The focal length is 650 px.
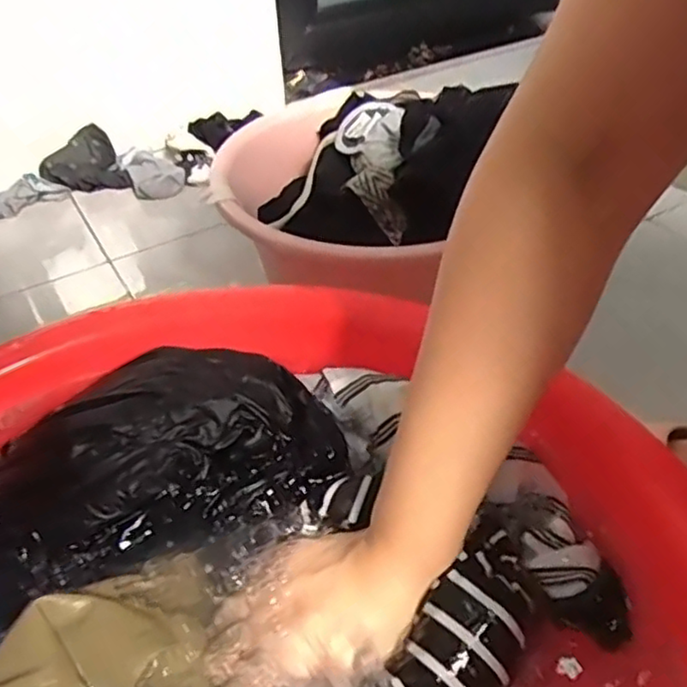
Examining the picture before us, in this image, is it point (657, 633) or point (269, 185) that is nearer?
point (657, 633)

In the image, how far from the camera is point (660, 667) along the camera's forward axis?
30.8cm

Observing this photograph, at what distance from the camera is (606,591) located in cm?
33.7

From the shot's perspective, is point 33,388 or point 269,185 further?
point 269,185

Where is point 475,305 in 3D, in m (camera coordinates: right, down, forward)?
(0.061, -0.017, 0.303)

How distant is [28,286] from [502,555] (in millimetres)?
630

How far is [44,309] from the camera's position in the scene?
2.485 feet

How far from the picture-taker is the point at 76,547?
0.348 m

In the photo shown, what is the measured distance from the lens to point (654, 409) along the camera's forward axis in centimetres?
96.7

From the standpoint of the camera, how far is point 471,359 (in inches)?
11.88

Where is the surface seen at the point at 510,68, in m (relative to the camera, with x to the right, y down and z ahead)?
(0.303, -0.500, 1.219)

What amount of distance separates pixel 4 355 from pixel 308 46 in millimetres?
901

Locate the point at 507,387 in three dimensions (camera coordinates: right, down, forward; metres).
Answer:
(0.075, 0.021, 0.303)

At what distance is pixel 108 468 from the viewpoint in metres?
0.362

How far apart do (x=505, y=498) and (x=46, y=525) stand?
258 mm

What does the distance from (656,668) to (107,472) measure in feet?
0.975

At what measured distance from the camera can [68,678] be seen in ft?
0.959

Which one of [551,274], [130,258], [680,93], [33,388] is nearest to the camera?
[680,93]

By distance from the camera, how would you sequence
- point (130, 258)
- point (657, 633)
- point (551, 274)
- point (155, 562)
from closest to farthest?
point (551, 274) < point (657, 633) < point (155, 562) < point (130, 258)

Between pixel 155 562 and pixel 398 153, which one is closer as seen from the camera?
pixel 155 562

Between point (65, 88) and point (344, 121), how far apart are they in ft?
2.100

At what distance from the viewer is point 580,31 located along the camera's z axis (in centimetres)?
26.2

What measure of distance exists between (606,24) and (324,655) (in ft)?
0.988
